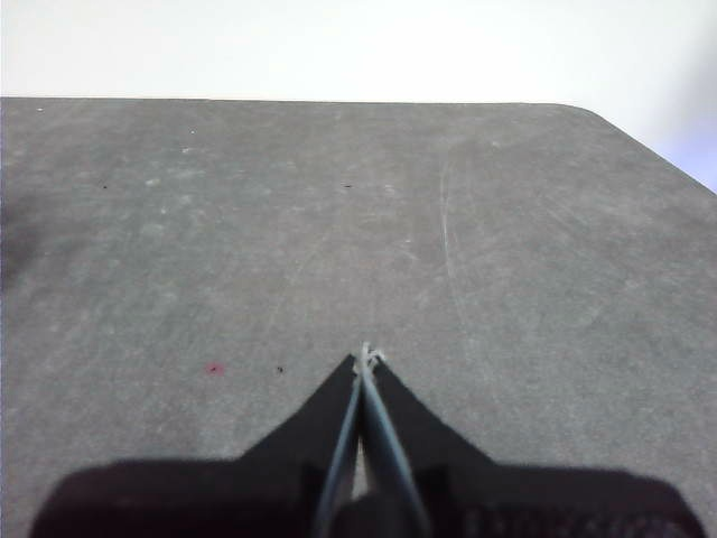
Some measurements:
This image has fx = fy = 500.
In this photo, does the point at 636,407 lie less than 60 centimeters from the point the shot was taken from? Return a boolean.
True

In this photo, does the point at 207,402 lie less than 66 centimeters from the point the shot was taken from? Return a boolean.
True

In this photo, does the point at 698,450 lie less than 40 centimeters from the point the shot was taken from? Return a boolean.
True

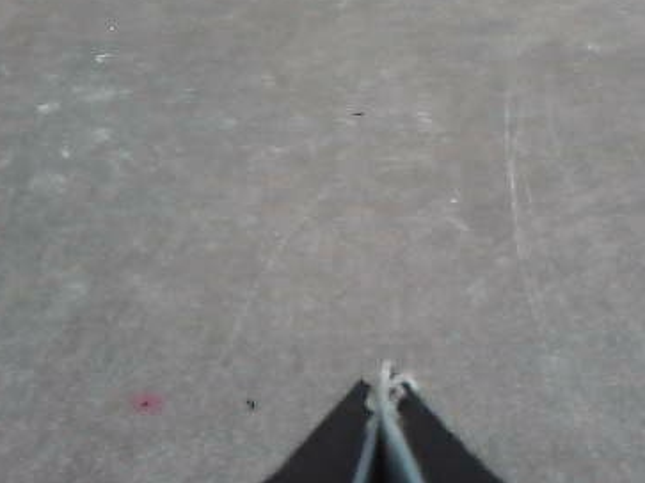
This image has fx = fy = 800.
In this photo, does the point at 477,261 lie less than 19 centimeters from the point the shot was taken from? Return a boolean.
False

In this photo, does the point at 441,434 lie less than 30 centimeters from the point the shot was taken from? Return a boolean.
True

In this photo, does the point at 379,455 lie less than 5.9 centimeters from the point the shot was taken from? Return a boolean.
False

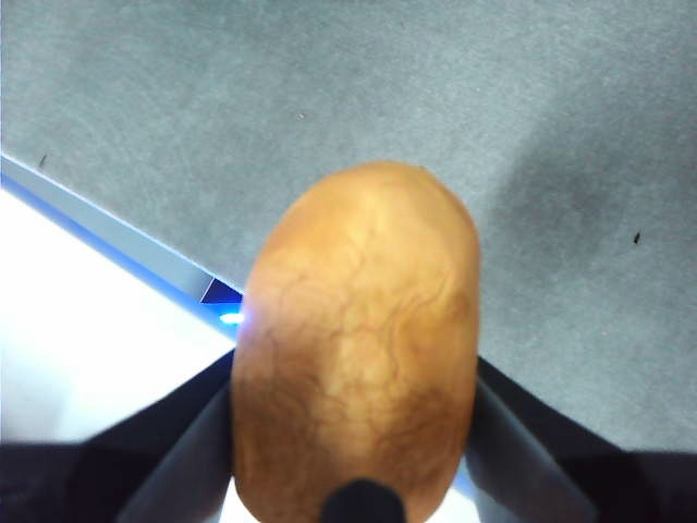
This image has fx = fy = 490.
In this photo, does the point at 272,49 lie less than 38 centimeters from the point the shot was taken from? Return a boolean.
True

In this photo, does the point at 283,22 lie less than 14 centimeters from the point the shot was taken from? Return a boolean.
False

In this photo, does the point at 90,46 lie less than 75 centimeters from the point the shot was taken from? Return a boolean.
True

